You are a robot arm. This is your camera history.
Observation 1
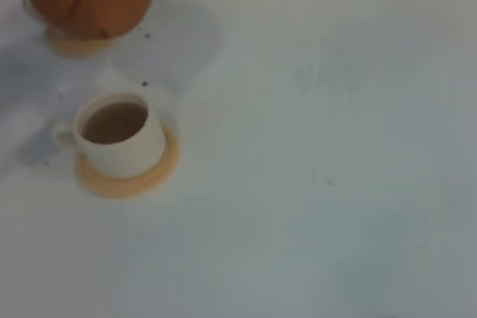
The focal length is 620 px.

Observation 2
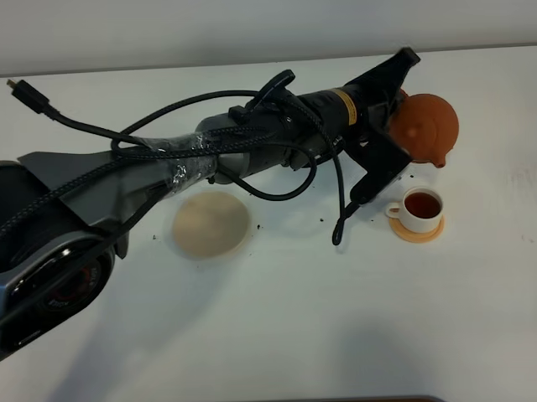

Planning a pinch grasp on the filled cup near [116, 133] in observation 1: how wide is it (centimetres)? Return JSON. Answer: {"value_cm": 5.9}
